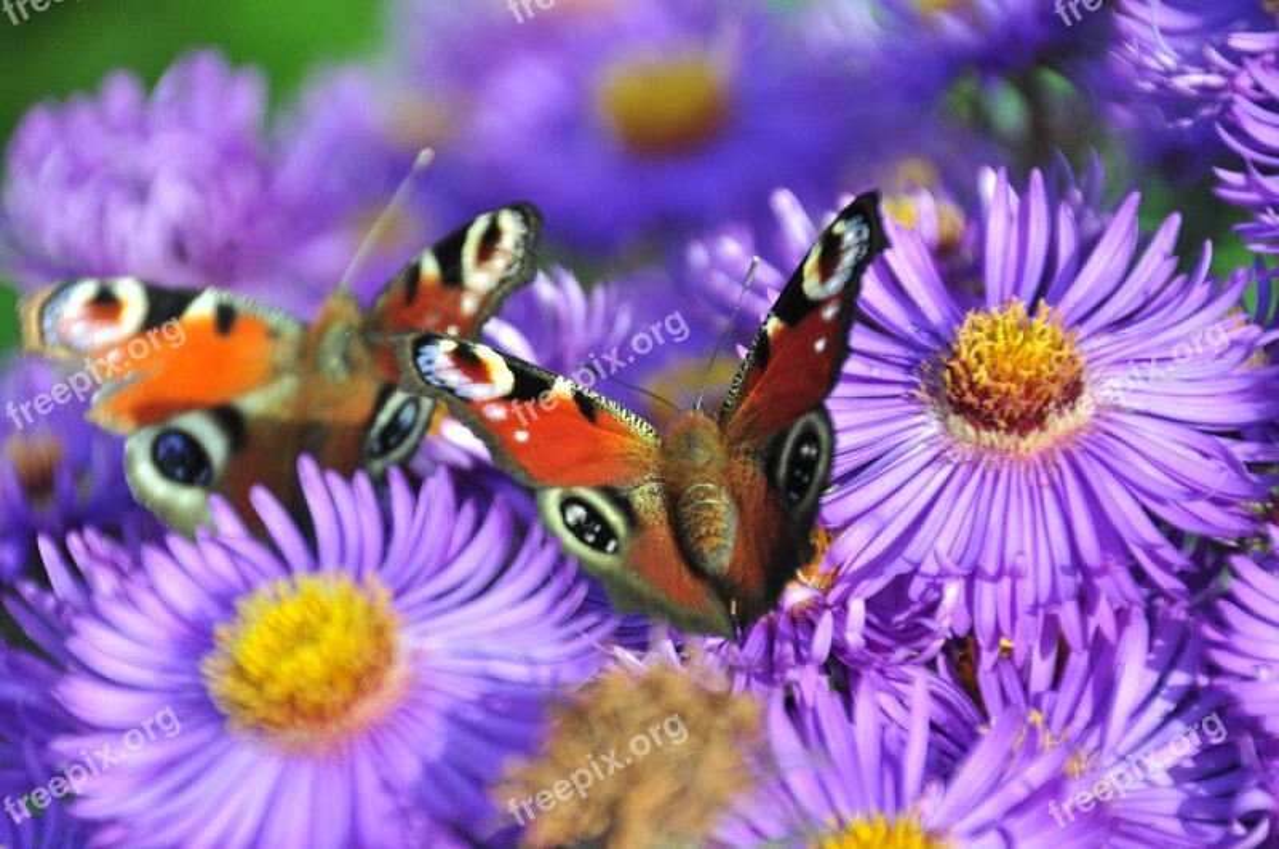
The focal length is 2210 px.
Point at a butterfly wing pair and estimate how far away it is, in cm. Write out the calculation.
Pixel: (269, 368)
Edges: (91, 411), (528, 282)
Apparent span = sqrt((528 - 91)**2 + (411 - 282)**2) = 456 px
Actual span ~ 4.6 cm
Distance from the camera = focal length * actual span / apparent span = 2210 * 4.6 / 456 = 22.3 cm
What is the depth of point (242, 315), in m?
0.23
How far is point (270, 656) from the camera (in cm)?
19.8
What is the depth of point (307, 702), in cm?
19.7
